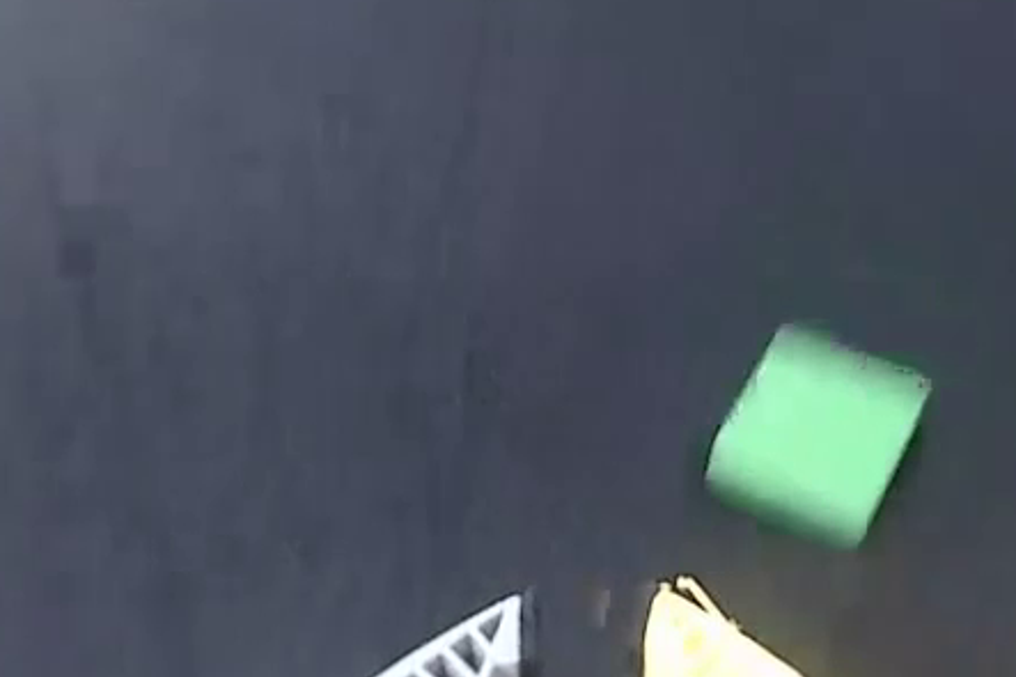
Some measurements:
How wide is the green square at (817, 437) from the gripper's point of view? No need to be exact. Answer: I'd put it at 4 cm.
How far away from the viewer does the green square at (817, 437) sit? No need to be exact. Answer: I'd say 22 cm.
